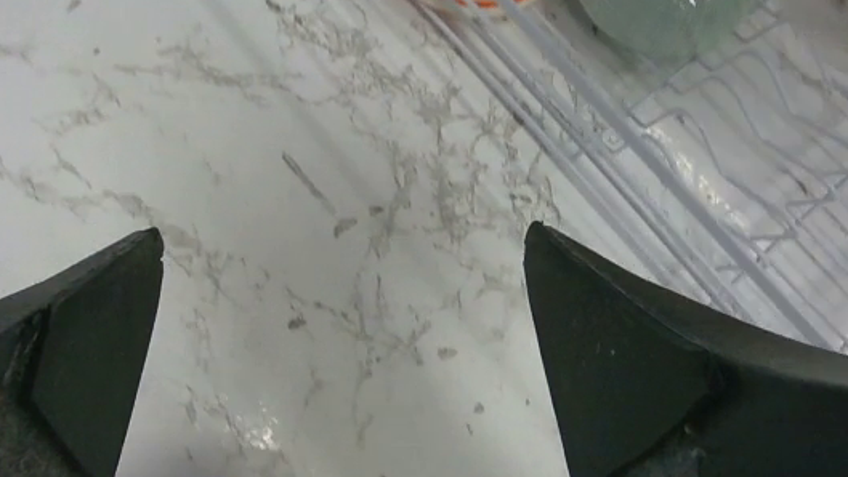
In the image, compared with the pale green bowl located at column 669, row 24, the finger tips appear lower.
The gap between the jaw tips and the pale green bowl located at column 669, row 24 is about 0.297 m.
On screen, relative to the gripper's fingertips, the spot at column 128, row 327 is lower.
